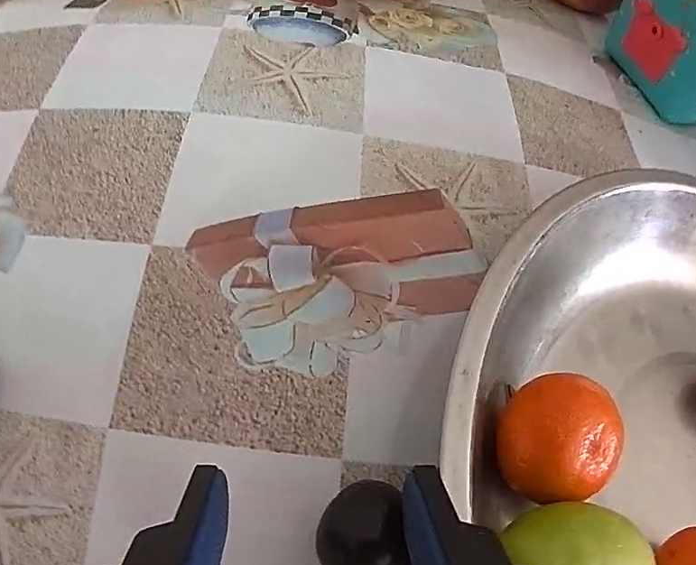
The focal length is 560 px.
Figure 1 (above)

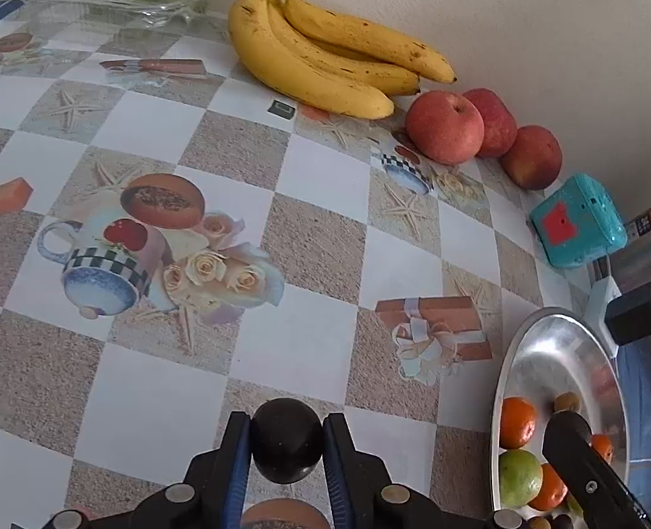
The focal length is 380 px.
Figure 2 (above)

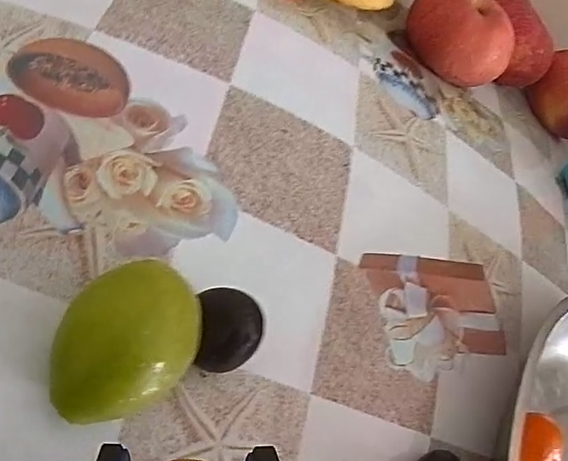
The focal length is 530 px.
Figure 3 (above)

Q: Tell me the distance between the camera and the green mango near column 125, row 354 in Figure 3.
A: 13.2 centimeters
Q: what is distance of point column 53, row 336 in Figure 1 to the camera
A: 15.1 centimeters
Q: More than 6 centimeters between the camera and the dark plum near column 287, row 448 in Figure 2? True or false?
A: true
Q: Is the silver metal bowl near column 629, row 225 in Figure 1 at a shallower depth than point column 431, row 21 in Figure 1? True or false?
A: true
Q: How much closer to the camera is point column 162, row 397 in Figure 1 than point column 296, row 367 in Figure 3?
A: 4.6 centimeters
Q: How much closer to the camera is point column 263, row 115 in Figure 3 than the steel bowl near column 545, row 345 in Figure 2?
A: 4.5 centimeters
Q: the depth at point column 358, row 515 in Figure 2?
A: 6.3 centimeters
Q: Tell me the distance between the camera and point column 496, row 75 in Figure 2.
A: 38.3 centimeters
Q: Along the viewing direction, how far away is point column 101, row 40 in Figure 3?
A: 21.2 centimeters
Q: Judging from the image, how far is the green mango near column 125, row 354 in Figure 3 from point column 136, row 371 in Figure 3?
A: 0.5 centimeters
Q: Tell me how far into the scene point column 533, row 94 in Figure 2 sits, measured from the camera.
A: 39.0 centimeters
